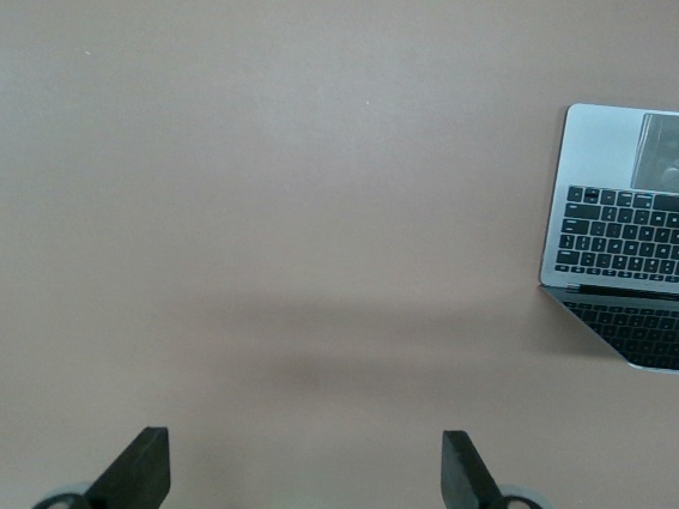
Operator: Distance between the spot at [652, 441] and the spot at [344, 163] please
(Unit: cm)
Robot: Estimated: 52.4 centimetres.
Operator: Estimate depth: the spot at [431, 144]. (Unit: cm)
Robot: It's about 53.8 centimetres away.
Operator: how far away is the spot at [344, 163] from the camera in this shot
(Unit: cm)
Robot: It's 54.4 centimetres away.
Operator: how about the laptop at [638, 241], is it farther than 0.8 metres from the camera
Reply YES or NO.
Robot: NO
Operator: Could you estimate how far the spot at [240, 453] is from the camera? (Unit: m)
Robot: I'd say 0.604 metres.
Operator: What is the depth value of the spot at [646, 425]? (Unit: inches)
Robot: Roughly 22.9 inches from the viewpoint.
